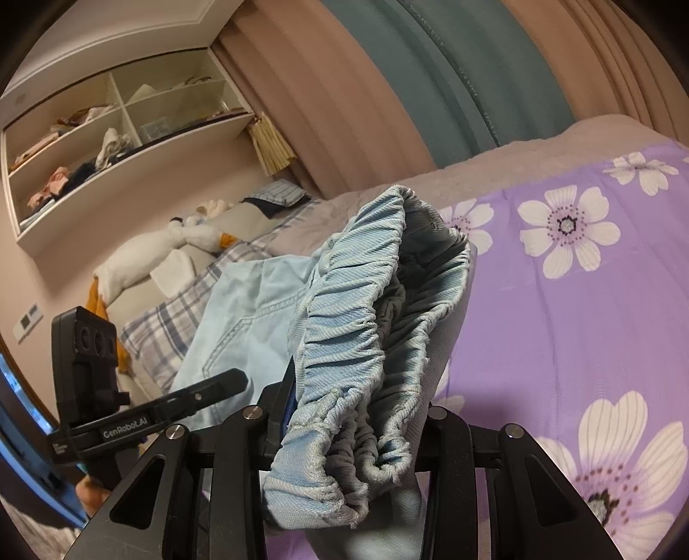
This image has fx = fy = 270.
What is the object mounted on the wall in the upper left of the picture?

An open white shelf unit holding clothes

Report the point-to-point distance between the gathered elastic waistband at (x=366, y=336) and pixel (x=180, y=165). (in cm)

174.8 cm

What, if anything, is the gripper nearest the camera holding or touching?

The gathered waistband of a light blue denim garment

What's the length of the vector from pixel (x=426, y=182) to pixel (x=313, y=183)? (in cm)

83.3 cm

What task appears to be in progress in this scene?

A light blue denim garment is being handled over a bed, possibly to fold or arrange it.

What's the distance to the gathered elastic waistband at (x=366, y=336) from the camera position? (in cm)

6.8 cm

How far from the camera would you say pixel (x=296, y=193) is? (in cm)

144.1 cm

